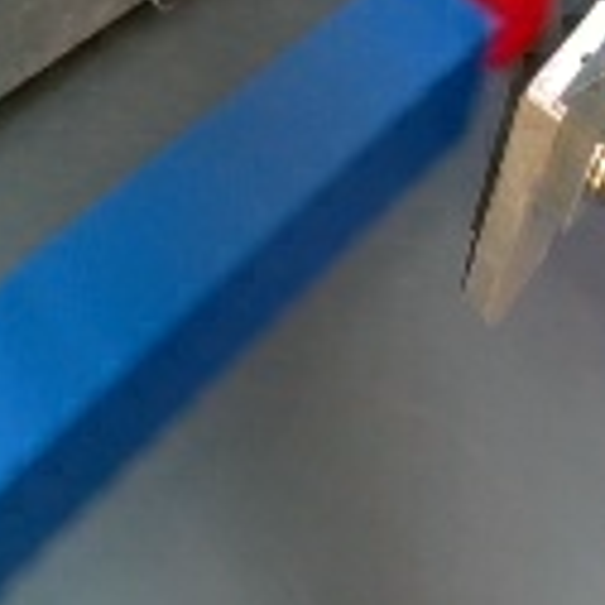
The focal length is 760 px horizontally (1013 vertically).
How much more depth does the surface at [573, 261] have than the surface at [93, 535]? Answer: 4.5 cm
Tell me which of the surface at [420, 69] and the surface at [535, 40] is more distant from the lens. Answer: the surface at [535, 40]
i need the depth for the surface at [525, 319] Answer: 23.7 cm
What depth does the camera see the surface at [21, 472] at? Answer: 17.3 cm
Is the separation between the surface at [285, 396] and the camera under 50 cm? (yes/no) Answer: yes
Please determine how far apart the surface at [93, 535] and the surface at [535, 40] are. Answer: 20.7 cm
